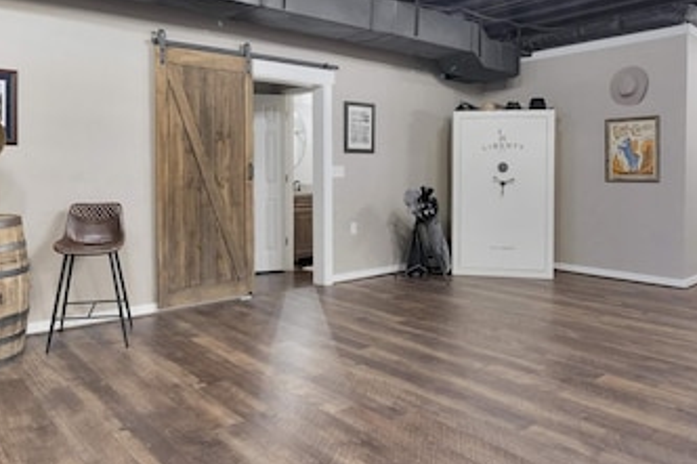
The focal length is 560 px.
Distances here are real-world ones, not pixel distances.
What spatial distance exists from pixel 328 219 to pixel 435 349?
86.2 inches

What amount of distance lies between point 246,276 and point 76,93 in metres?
1.99

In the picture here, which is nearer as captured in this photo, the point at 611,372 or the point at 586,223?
the point at 611,372

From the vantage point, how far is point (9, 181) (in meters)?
3.64

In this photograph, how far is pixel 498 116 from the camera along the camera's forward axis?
19.3ft

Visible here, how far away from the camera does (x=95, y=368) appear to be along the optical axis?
3214mm

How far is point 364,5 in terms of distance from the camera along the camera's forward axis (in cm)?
457

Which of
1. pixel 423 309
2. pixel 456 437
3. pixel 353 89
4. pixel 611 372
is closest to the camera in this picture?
pixel 456 437

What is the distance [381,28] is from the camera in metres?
4.75

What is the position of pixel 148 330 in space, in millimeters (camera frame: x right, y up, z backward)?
(-1408, -675, -3935)

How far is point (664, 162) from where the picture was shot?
18.0ft

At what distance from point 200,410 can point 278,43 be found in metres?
3.39

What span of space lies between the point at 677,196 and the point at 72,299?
540 centimetres

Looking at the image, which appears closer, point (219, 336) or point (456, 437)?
point (456, 437)

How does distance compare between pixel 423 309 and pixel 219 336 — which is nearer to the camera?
pixel 219 336

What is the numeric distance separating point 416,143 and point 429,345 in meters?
3.09

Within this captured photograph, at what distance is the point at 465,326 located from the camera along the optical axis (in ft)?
13.4

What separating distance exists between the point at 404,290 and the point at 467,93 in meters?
2.82

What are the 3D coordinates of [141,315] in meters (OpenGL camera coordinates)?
(-1.58, -0.62, -4.26)

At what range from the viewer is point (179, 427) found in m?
2.50

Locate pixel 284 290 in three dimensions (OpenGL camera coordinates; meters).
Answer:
(-0.61, -0.53, -5.29)

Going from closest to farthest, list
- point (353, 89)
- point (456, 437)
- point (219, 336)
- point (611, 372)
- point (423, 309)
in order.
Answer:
1. point (456, 437)
2. point (611, 372)
3. point (219, 336)
4. point (423, 309)
5. point (353, 89)

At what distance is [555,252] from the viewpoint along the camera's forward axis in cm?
648
